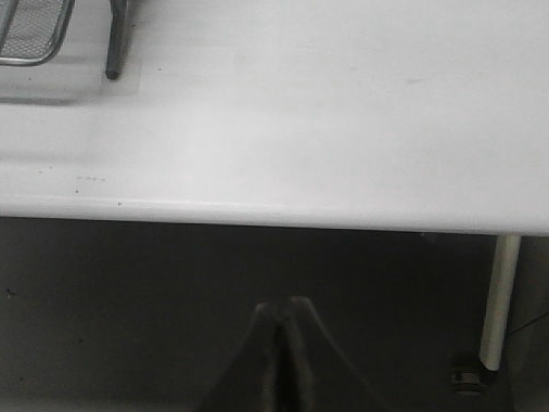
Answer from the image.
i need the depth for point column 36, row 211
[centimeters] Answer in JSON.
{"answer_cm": 38.3}
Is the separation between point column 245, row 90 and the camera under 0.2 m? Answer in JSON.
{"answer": false}
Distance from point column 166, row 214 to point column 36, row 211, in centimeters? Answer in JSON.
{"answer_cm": 9.2}
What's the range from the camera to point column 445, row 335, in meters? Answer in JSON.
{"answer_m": 1.089}
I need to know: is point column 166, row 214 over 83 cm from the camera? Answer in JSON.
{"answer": false}
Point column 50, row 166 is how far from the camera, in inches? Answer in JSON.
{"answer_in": 15.5}
